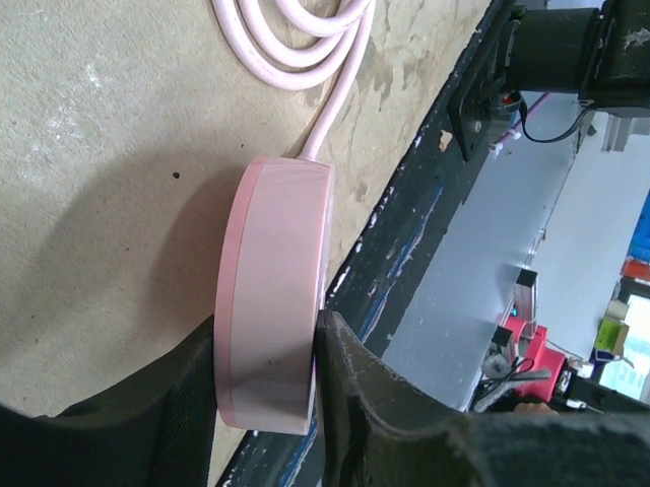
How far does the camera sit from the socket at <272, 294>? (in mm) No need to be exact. around 118 mm
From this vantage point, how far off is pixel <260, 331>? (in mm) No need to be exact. around 117 mm
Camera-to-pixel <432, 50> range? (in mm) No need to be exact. around 296 mm
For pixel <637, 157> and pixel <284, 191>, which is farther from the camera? pixel <637, 157>
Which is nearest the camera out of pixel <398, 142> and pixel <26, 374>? pixel <26, 374>
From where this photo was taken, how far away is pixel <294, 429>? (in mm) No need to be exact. around 131 mm
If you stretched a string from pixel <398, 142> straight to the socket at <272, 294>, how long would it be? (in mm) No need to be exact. around 203 mm
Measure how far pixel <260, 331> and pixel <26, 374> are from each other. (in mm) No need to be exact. around 80 mm
